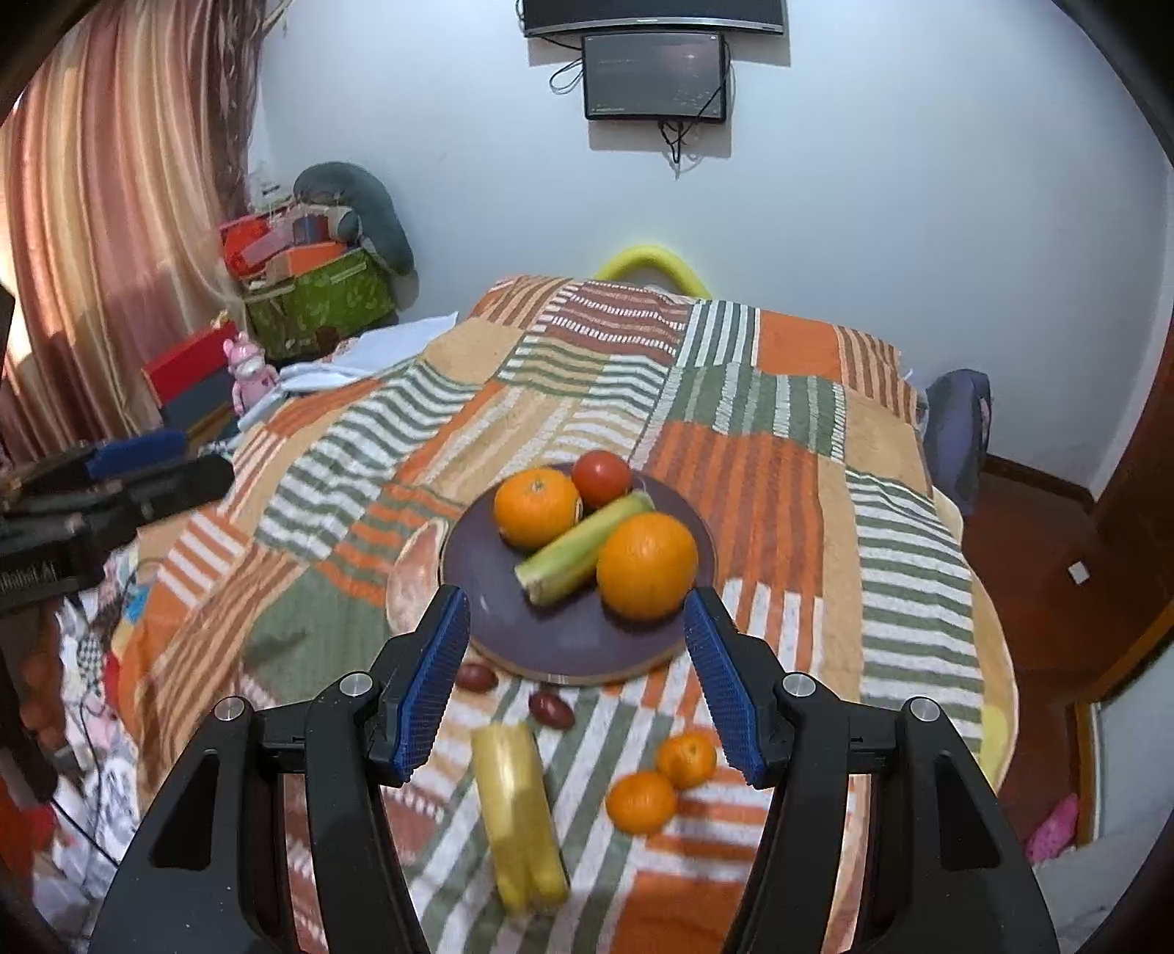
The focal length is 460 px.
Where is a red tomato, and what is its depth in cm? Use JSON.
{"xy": [601, 475], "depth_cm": 33.9}
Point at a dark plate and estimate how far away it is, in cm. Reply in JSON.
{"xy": [569, 643], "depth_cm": 27.9}
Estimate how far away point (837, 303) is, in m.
1.130
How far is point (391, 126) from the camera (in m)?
1.145
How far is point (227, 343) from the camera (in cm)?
81.0
